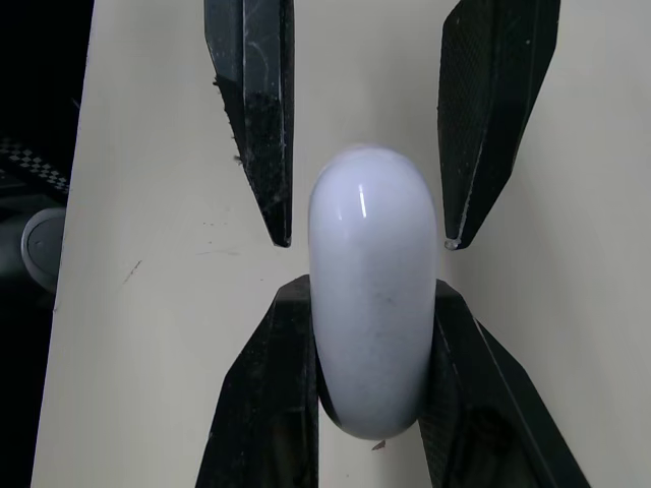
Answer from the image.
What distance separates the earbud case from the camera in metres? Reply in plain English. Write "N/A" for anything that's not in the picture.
As far as I can tell, the earbud case is 0.059 metres from the camera.
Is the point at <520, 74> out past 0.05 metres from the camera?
yes
